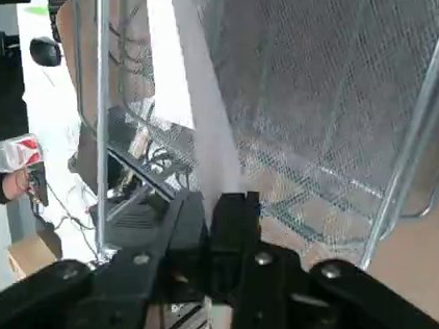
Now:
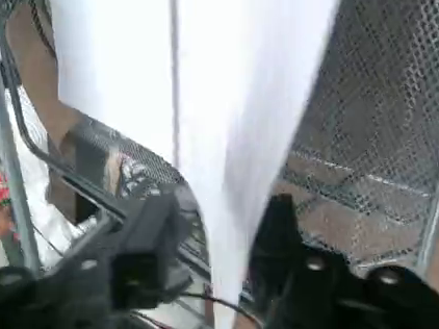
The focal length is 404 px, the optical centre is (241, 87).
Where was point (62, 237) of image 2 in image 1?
[78, 204]
